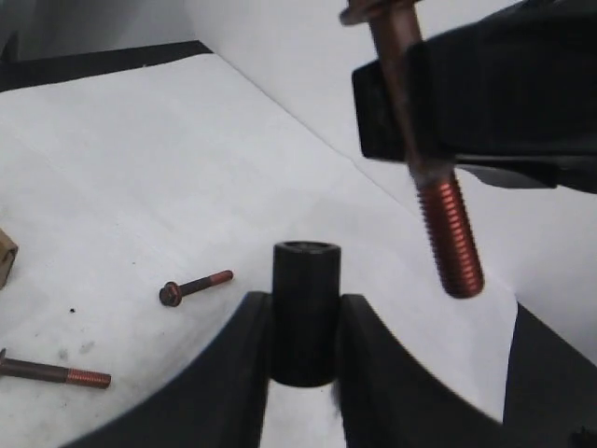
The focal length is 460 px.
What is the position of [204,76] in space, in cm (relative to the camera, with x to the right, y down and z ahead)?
(-13.7, -18.5, 66.9)

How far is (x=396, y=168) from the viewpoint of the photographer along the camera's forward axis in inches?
26.61

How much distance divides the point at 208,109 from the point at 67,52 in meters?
0.462

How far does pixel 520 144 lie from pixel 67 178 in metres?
0.409

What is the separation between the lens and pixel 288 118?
71.0 cm

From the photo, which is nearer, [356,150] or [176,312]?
[176,312]

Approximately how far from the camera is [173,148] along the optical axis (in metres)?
0.518

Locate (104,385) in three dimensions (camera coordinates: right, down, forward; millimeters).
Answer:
(-127, 118, 303)

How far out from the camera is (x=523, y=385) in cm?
53.6

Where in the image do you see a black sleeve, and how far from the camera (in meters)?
(305, 280), 0.105 meters

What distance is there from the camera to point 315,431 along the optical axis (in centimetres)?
36.1

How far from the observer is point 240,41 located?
714 millimetres

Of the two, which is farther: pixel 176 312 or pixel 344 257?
pixel 344 257

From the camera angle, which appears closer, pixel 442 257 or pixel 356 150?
pixel 442 257

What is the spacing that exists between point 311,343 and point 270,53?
2.123ft

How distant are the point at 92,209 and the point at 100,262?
0.057 metres

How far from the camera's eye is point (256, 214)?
20.06 inches

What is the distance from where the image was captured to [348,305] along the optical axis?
0.107 metres
